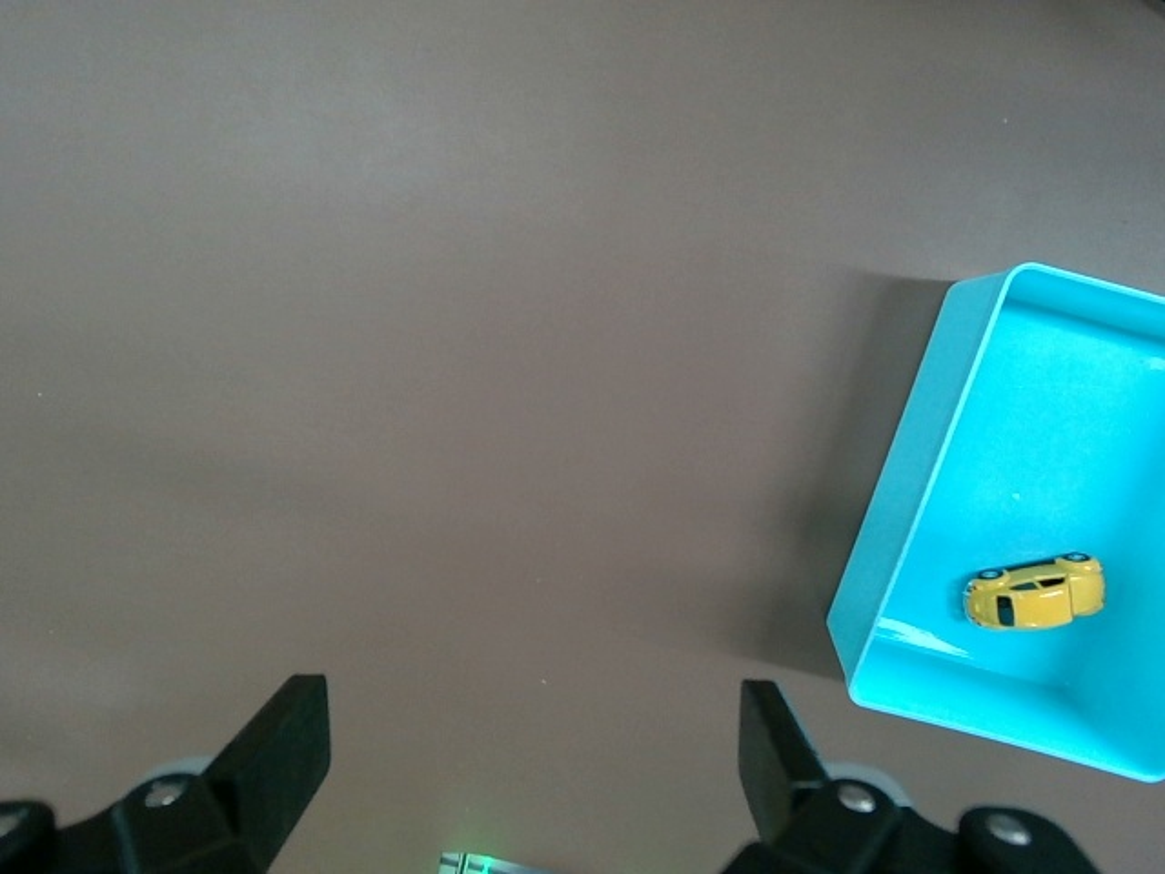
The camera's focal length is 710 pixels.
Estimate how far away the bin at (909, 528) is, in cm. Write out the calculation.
Physical size ≈ 32.1 cm
Edges: (985, 738), (1107, 282)
Apparent size = √((1107 − 985)² + (738 − 282)²) = 472 px
Distance = focal length × physical size ÷ apparent size = 710 × 32.1 ÷ 472 = 48.3 cm
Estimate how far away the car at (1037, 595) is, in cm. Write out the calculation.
Physical size ≈ 10.5 cm
Edges: (967, 611), (1103, 582)
Apparent size = √((1103 − 967)² + (611 − 582)²) = 139 px
Distance = focal length × physical size ÷ apparent size = 710 × 10.5 ÷ 139 = 53.6 cm
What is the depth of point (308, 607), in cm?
62.3
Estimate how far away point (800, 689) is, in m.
0.613
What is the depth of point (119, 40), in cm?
53.3
